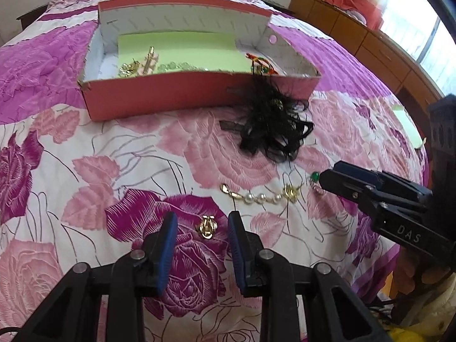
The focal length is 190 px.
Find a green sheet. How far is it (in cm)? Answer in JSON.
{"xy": [212, 51], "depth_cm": 26.0}
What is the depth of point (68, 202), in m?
0.117
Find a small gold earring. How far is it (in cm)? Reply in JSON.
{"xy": [208, 226], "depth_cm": 13.0}
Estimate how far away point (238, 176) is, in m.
0.154
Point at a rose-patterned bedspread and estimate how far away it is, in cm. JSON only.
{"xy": [52, 189], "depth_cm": 11.7}
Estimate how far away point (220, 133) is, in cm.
17.4
